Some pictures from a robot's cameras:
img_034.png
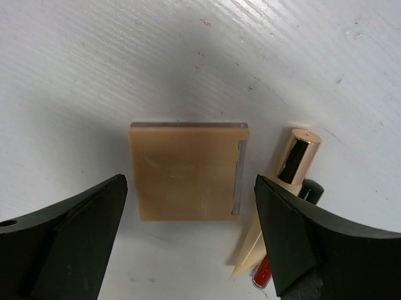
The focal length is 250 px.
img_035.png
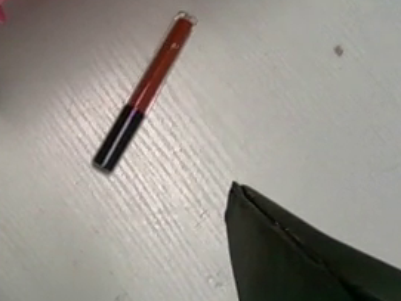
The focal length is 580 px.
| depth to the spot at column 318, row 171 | 35.6 cm |
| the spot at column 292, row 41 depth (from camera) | 36.3 cm |
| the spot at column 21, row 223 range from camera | 31.8 cm |
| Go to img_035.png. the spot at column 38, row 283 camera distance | 31.6 cm |
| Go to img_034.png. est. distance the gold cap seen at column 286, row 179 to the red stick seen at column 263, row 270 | 9.1 cm |
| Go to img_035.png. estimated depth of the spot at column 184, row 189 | 33.9 cm |
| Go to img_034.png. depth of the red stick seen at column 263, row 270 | 19.3 cm |
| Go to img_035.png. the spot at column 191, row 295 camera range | 33.2 cm |
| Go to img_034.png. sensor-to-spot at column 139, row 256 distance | 19.7 cm |
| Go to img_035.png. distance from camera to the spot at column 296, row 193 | 35.2 cm |
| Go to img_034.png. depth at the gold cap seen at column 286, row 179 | 14.6 cm |
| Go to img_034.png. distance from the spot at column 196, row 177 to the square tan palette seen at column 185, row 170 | 0.9 cm |
